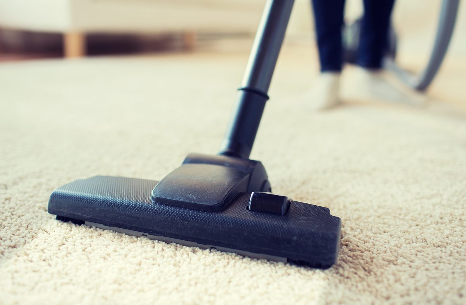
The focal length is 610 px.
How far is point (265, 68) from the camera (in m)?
0.69
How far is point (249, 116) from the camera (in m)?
0.68
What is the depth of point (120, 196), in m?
0.57
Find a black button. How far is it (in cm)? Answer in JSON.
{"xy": [268, 203], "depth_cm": 54.0}
